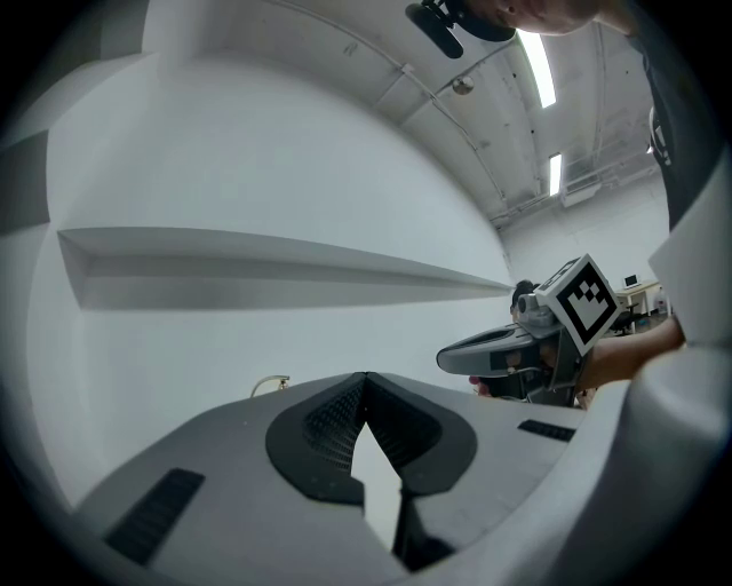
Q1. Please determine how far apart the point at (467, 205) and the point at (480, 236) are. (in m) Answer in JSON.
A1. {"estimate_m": 0.46}

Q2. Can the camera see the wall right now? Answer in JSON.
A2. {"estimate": true}

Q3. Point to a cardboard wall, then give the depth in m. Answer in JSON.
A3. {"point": null, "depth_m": null}

